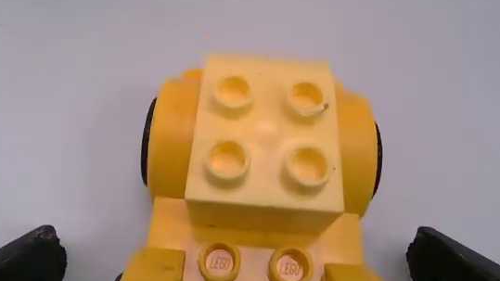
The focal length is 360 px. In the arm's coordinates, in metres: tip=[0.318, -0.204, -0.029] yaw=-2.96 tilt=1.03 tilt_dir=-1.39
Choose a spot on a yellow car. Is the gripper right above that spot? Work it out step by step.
Yellow car: pixel (356, 142)
Spot straight below the gripper: (234, 247)
Gap right in the picture ≈ 0.030 m
Gap up in the picture ≈ 0.019 m
Picture right, in the arm's axes = (cos(yaw), sin(yaw)) = (cos(-2.96), sin(-2.96)) = (-0.984, -0.181)
Picture up, in the arm's axes = (-sin(yaw), cos(yaw)) = (0.181, -0.984)
Move = gap right × picture right + gap up × picture up = 0.030 × (-0.984, -0.181) + 0.019 × (0.181, -0.984) = (-0.026, -0.024) m
Goal = tip + move = (0.318, -0.204) + (-0.026, -0.024) = (0.292, -0.228) m
Length of the move = √((-0.026)² + (-0.024)²) = 0.035 m
Lined up (within 0.02 m)? 0.035 ≥ 0.02, so no
